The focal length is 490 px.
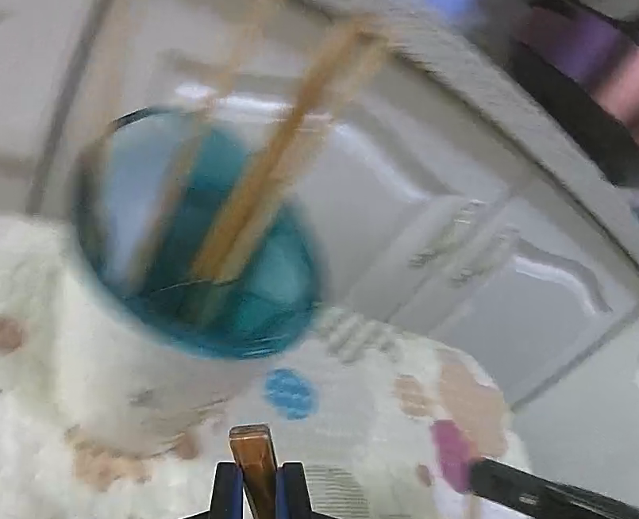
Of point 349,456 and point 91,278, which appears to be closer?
point 91,278

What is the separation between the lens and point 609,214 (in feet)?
1.753

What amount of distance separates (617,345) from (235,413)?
75.9 cm

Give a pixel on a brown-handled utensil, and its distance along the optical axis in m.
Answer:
(255,479), 0.117 m

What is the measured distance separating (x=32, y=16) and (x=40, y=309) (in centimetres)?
21.6

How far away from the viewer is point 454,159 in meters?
0.475

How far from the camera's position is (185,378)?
0.176m

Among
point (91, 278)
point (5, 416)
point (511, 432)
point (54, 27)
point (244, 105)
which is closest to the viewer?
point (91, 278)

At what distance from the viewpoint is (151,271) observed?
0.233 metres

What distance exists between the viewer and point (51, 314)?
0.264 m

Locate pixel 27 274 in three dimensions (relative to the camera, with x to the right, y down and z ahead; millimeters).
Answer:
(-184, 2, 273)

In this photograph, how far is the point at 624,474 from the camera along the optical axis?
0.666 metres

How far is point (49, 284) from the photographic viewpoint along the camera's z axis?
279 mm

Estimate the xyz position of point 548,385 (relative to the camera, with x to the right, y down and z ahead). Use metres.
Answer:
(0.449, 0.219, 0.855)

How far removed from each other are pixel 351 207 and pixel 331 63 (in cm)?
26.6

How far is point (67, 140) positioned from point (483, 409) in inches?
18.93

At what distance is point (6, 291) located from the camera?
256 millimetres

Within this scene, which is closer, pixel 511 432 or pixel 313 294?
pixel 313 294
